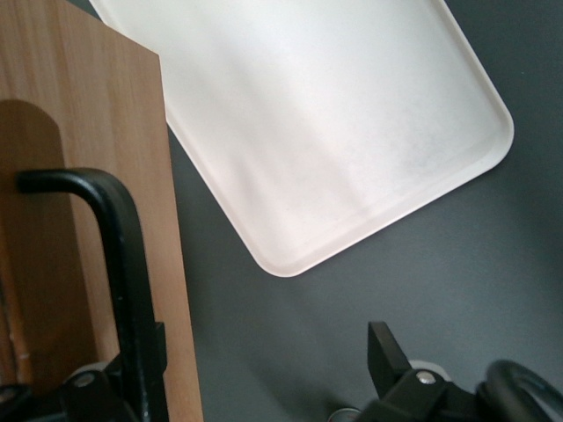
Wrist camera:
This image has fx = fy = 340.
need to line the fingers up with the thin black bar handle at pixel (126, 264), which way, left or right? Left, as far as I can tell.
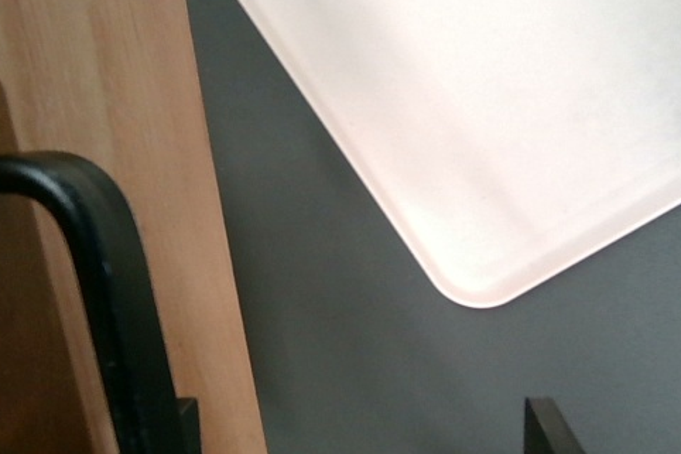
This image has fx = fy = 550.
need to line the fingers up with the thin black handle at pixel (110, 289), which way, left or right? Left, as far as I can tell.
